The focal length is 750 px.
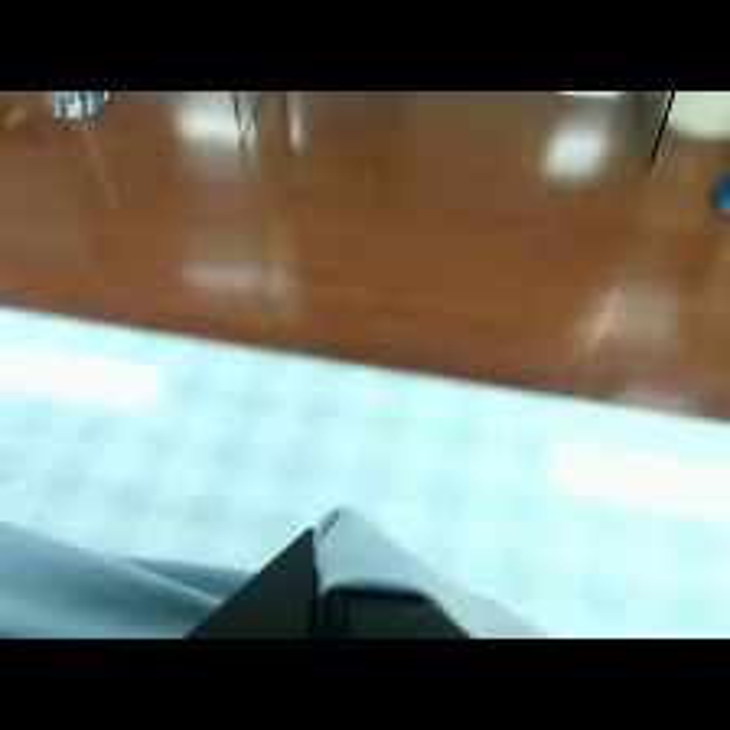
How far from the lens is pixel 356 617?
144 mm
